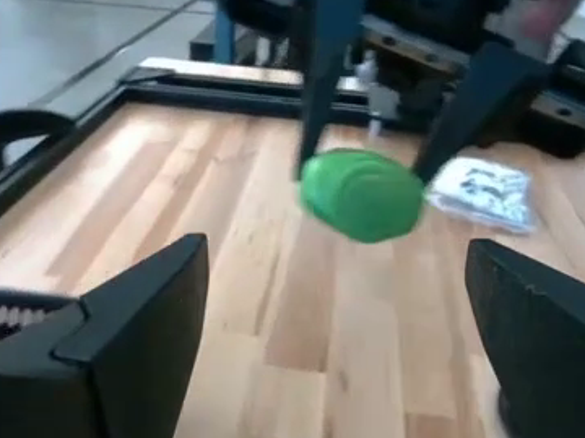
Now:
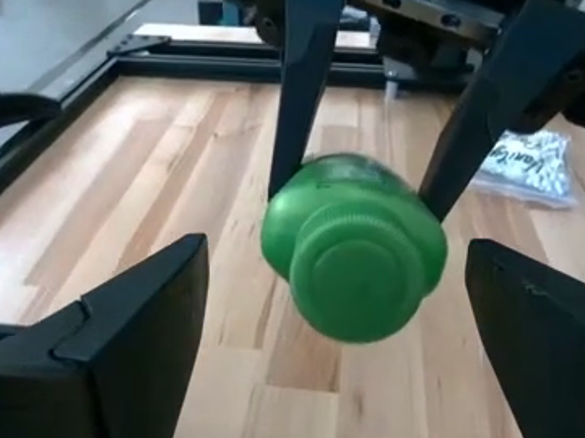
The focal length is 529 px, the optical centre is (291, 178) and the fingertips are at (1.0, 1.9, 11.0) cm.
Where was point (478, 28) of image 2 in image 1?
[451, 64]
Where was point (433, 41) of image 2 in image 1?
[416, 75]
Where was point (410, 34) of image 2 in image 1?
[400, 68]
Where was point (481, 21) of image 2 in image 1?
[453, 59]
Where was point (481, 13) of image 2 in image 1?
[454, 53]
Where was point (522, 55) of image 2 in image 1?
[480, 84]
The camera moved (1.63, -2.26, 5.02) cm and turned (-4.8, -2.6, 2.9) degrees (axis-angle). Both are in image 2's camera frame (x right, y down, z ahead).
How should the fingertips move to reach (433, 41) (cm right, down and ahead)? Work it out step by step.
Same point in image 1: (416, 75)
Lens distortion: small
With the camera's turn undone = (416, 75) rotated by (4.8, 2.6, -2.9) degrees = (438, 20)
Shift in y = 20 − 41 = -21 px
Pixels from centre = 20 − 178 = -158 px
Depth = (focal length × move down − pixels from centre × move ahead) / shift = (529 × (-2.26) − (-158) × 5.02) / (-21) = (-1195.54 − (-793.16)) / (-21) = -402.38 / (-21) = 19.2 cm
Right of the camera = (x − centre x) × depth / focal length = (433 − 291) × 19.2 / 529 = 5.2 cm
Down from the camera = (y − centre y) × depth / focal length = (41 − 178) × 19.2 / 529 = -5.0 cm
From the fingertips = (right, down, depth) − fingertips = (5.2, -5.0, 19.2) − (1.0, 1.9, 11.0) = (4.2, -6.9, 8.2) cm
Would closing now pinch that exact spot? no
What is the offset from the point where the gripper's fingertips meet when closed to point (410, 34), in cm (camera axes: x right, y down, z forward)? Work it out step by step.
Same point in image 1: (400, 68)
Lens distortion: small
With the camera's turn undone = (400, 68) rotated by (4.8, 2.6, -2.9) degrees = (421, 13)
Shift in y = 13 − 34 = -21 px
Pixels from centre = 13 − 178 = -165 px
Depth = (focal length × move down − pixels from centre × move ahead) / shift = (529 × (-2.26) − (-165) × 5.02) / (-21) = (-1195.54 − (-828.3)) / (-21) = -367.24 / (-21) = 17.5 cm
Right of the camera = (x − centre x) × depth / focal length = (410 − 291) × 17.5 / 529 = 3.9 cm
Down from the camera = (y − centre y) × depth / focal length = (34 − 178) × 17.5 / 529 = -4.8 cm
From the fingertips = (right, down, depth) − fingertips = (3.9, -4.8, 17.5) − (1.0, 1.9, 11.0) = (2.9, -6.7, 6.5) cm
Would closing now pinch that exact spot? no
